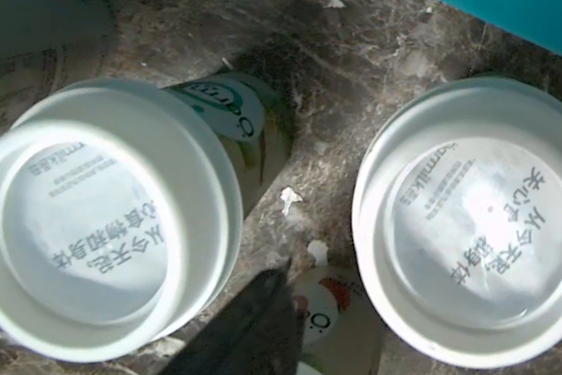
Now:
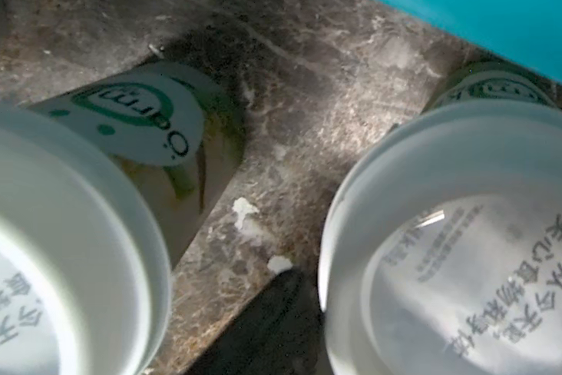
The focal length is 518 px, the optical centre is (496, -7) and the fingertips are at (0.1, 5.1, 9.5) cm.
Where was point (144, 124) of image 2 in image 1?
[223, 109]
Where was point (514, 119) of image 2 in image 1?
[498, 90]
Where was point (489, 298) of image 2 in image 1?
[480, 234]
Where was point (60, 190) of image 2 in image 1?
[172, 138]
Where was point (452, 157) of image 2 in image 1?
[450, 113]
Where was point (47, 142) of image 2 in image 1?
[163, 104]
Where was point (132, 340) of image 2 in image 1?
[215, 259]
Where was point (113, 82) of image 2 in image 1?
[198, 81]
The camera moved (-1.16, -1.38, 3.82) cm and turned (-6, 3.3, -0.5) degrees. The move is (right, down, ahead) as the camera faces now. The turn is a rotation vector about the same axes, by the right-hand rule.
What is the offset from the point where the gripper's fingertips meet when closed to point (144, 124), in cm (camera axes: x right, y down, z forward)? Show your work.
Match in image 1: (223, 109)
Lens distortion: small
Without the rotation = (223, 109) rotated by (6, -3.3, 0.5) degrees = (188, 53)
Disparity in y = 53 - 124 = -71 px
Pixels from centre = 53 - (-7) = 60 px
Depth = (focal length · move down - pixels from centre · move ahead) / disparity = (518 · (-1.38) - 60 · 3.82) / (-71) = (-714.84 - 229.2) / (-71) = -944.04 / (-71) = 13.3 cm
Right of the camera ≈ -9.1 cm
Down from the camera ≈ 3.1 cm
Offset = (right, down, depth) - fingertips = (-9.1, 3.1, 13.3) - (0.1, 5.1, 9.5) = (-9.2, -2.0, 3.8) cm
Is that point where the fingertips would close? no
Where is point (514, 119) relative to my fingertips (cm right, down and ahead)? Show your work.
Match in image 1: (498, 90)
Lens distortion: small
Without the rotation = (498, 90) rotated by (6, -3.3, 0.5) degrees = (468, 35)
Disparity in y = 35 - 119 = -84 px
Pixels from centre = 35 - (-7) = 42 px
Depth = (focal length · move down - pixels from centre · move ahead) / disparity = (518 · (-1.38) - 42 · 3.82) / (-84) = (-714.84 - 160.44) / (-84) = -875.28 / (-84) = 10.4 cm
Right of the camera = (x - centre x) · depth / focal length = (514 - 496) · 10.4 / 518 = 0.4 cm
Down from the camera = (y - centre y) · depth / focal length = (119 - (-7)) · 10.4 / 518 = 2.5 cm
Offset = (right, down, depth) - fingertips = (0.4, 2.5, 10.4) - (0.1, 5.1, 9.5) = (0.3, -2.6, 0.9) cm
Is that point where the fingertips would close? no
